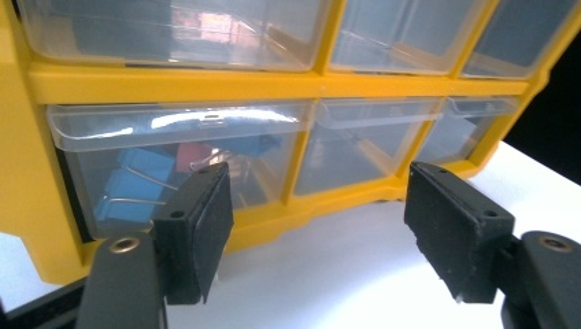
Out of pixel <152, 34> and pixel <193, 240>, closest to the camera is pixel <193, 240>.
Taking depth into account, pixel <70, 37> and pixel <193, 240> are 0.086 m apart.
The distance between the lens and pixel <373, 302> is 0.192 m.
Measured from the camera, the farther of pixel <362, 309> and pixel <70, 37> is pixel <362, 309>.
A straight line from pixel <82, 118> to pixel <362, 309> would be 0.180 m long.
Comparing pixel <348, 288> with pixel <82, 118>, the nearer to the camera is pixel <82, 118>.
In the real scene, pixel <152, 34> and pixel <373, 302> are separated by 0.192 m, point to point.
